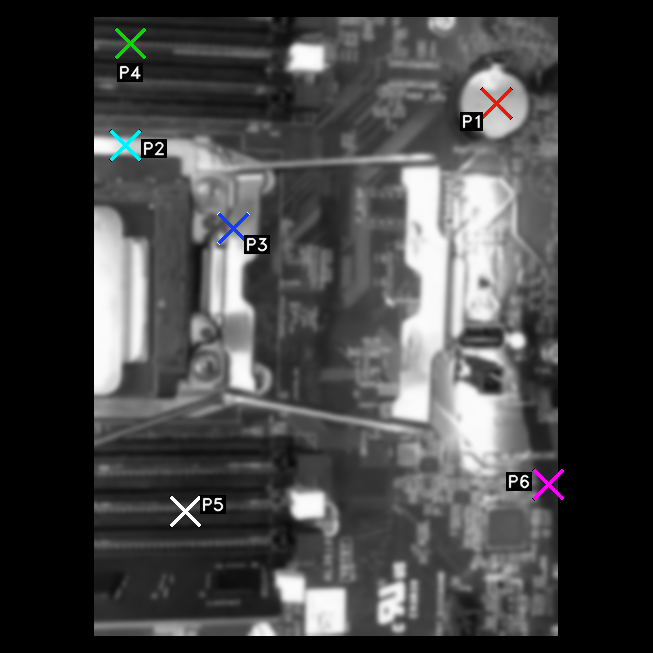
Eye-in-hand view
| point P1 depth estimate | 0.186 m |
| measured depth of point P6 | 0.206 m |
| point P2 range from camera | 0.180 m |
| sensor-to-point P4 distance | 0.178 m |
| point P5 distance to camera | 0.190 m |
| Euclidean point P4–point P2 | 0.028 m |
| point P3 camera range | 0.181 m |
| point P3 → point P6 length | 0.118 m |
